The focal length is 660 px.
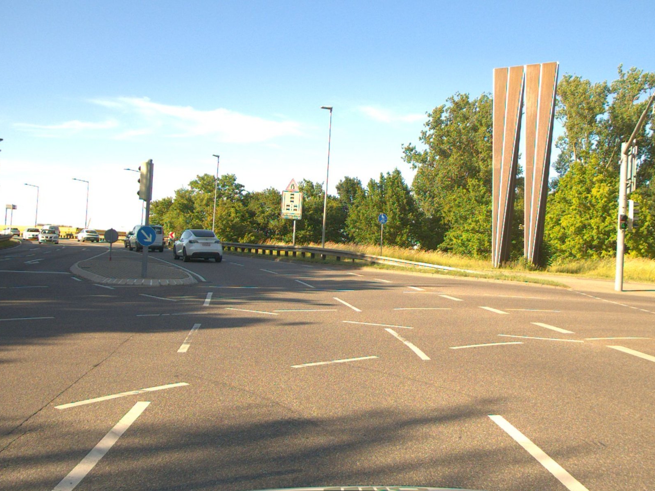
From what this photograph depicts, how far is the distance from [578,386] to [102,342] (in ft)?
21.2

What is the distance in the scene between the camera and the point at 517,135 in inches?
1587

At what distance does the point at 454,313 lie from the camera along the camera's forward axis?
14855mm

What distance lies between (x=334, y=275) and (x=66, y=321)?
1575 centimetres

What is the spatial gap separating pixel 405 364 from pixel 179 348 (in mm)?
3127

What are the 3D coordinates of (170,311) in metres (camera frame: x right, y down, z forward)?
(-3.26, 1.31, 13.81)

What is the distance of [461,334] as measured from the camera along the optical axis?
37.6 feet

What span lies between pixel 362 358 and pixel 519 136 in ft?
114

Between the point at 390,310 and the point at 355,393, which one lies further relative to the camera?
the point at 390,310

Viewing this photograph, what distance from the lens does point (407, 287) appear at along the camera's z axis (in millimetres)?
22176

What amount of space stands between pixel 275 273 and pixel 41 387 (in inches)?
784

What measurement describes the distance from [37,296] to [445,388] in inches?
453

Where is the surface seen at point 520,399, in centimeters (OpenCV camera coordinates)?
(198, 150, 673)

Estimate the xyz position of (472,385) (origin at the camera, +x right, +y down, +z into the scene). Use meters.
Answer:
(1.62, 1.49, 7.35)

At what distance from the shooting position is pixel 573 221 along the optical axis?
6652cm

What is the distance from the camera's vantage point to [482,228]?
7642 centimetres

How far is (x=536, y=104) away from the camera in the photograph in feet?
130

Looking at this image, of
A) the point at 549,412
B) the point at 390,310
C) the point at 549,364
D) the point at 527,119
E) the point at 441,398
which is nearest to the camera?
the point at 549,412

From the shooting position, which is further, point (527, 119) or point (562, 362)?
point (527, 119)

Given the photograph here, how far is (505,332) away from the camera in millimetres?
12033

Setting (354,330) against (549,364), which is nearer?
(549,364)

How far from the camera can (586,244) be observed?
6976 cm

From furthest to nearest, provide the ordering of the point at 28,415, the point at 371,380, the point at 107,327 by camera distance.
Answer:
the point at 107,327 > the point at 371,380 > the point at 28,415
